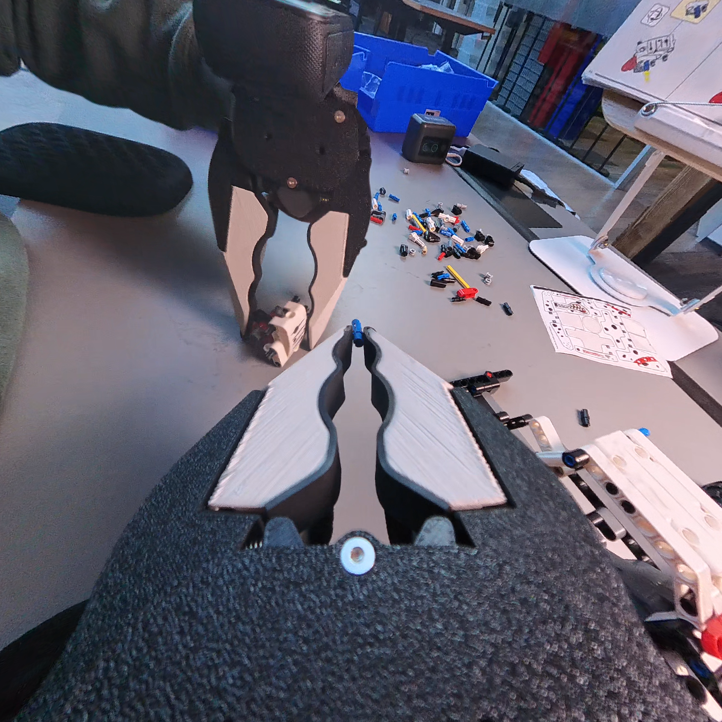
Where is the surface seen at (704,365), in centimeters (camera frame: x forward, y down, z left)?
(34.7, 0.5, -39.3)

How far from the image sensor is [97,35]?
0.654 feet

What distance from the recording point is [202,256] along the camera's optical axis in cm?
28.4

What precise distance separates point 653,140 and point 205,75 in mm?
431

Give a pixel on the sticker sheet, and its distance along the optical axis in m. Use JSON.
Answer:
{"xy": [598, 328], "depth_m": 0.341}

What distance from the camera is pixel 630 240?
2.07 metres

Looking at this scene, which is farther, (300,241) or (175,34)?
(300,241)

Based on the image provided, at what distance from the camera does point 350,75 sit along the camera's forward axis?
1.642ft

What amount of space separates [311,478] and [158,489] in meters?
0.03

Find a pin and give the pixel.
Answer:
(356, 332)

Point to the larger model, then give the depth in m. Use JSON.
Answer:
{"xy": [644, 480], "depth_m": 0.134}

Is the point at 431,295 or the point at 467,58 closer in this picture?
the point at 431,295

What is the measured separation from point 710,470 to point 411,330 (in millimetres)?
276

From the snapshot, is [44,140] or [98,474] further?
[44,140]

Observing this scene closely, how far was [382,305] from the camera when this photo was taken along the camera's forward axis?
0.970 ft

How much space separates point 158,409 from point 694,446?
1.417ft

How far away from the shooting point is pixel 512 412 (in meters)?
0.25

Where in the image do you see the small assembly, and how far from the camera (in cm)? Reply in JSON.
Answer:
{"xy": [281, 332], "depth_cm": 20.5}

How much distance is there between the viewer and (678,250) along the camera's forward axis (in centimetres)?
246.5

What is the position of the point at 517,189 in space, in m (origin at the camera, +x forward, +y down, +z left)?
(0.565, -0.319, -0.291)

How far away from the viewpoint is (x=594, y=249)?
0.45m

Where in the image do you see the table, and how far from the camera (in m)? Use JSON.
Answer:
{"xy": [117, 351], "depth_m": 0.209}
